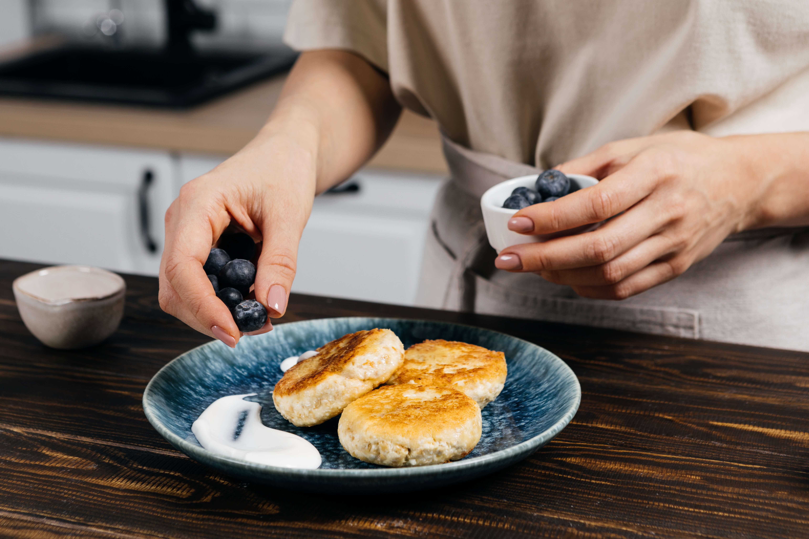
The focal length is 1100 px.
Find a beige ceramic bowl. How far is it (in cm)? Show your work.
Position in the image: (70, 305)
Edge pixels: (17, 302), (123, 306)
Apparent size = sqrt((123 - 17)^2 + (306 - 302)^2) = 106 px
Real size: about 7.5 cm
Depth = focal length * real size / apparent size = 1100 * 7.5 / 106 = 77.8 cm
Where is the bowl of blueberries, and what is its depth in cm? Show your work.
Position in the image: (524, 198)
Edge pixels: (484, 222), (594, 178)
Apparent size = sqrt((594 - 484)^2 + (222 - 178)^2) = 118 px
Real size: about 8.0 cm
Depth = focal length * real size / apparent size = 1100 * 8.0 / 118 = 74.6 cm
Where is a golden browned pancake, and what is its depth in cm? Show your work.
Position in the image: (410, 426)
Edge pixels: (337, 429), (480, 423)
Apparent size = sqrt((480 - 337)^2 + (429 - 423)^2) = 143 px
Real size: about 7.9 cm
Depth = focal length * real size / apparent size = 1100 * 7.9 / 143 = 60.8 cm
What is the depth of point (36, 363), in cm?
76.7
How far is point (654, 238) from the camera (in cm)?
75.9
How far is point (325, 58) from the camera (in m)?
0.969
